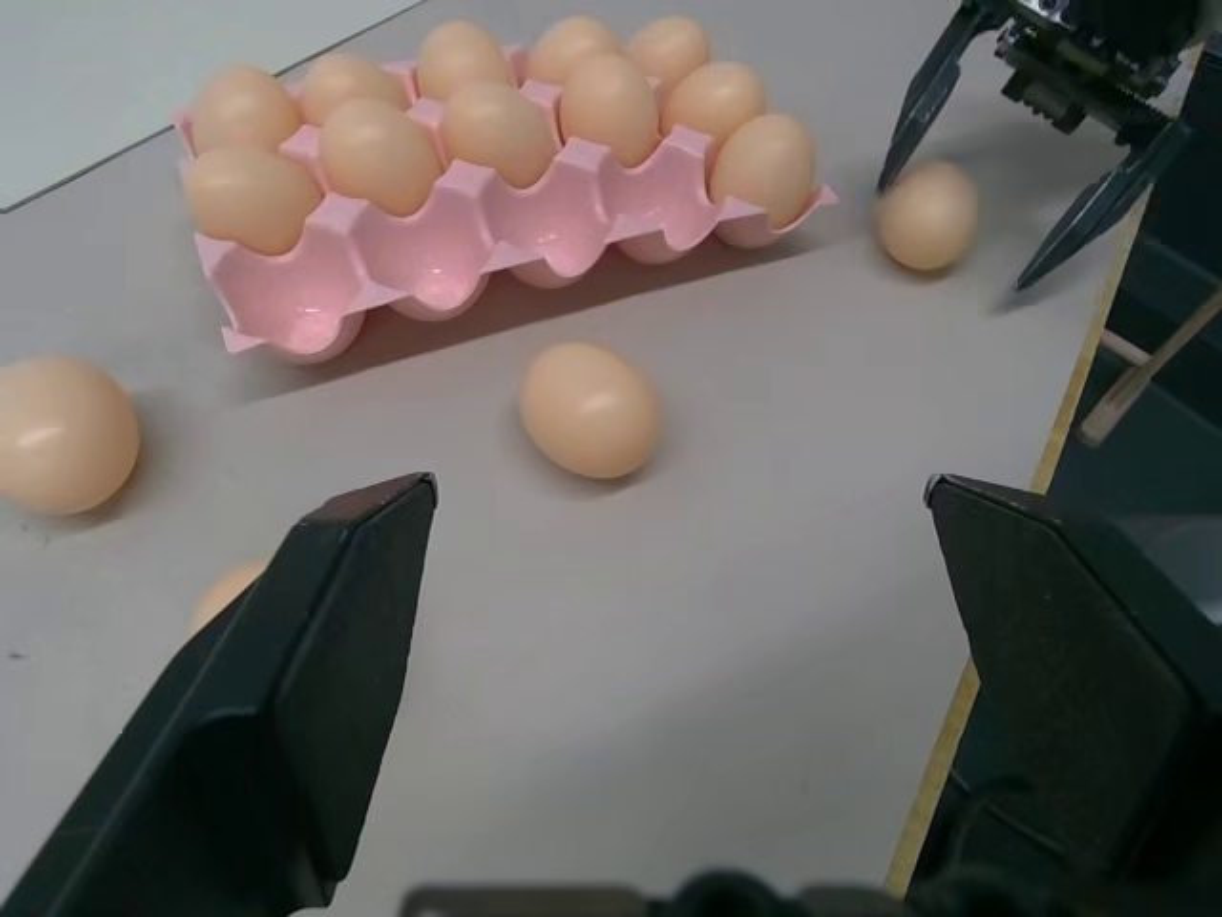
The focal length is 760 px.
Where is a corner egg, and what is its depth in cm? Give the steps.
Location: (608, 106)
Edge pixels: (566, 85), (657, 126)
Size in the image = sqrt((657 - 566)**2 + (126 - 85)**2) = 100 px
Real size ~ 3.8 cm
Depth = focal length * real size / size in the image = 760 * 3.8 / 100 = 28.9 cm
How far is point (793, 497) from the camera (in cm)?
23.6
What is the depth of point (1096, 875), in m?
0.068
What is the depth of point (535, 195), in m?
0.274
